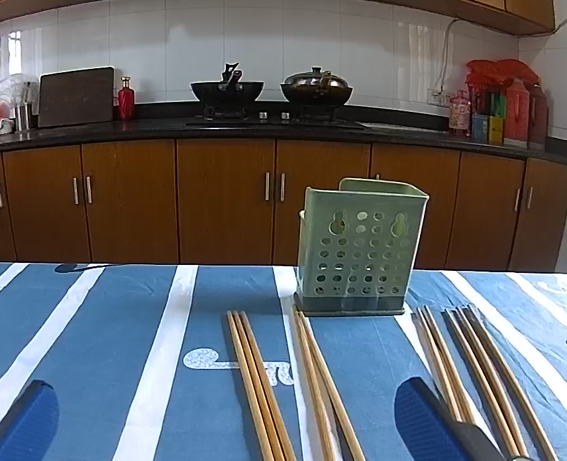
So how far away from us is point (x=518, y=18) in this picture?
1.61 m
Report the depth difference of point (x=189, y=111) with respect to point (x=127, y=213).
0.43 m
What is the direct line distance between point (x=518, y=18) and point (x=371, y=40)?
0.82 m
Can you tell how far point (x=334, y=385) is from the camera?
0.32 m
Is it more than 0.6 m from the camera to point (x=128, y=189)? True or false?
true
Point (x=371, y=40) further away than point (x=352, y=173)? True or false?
true
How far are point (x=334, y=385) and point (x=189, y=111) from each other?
1.80 m
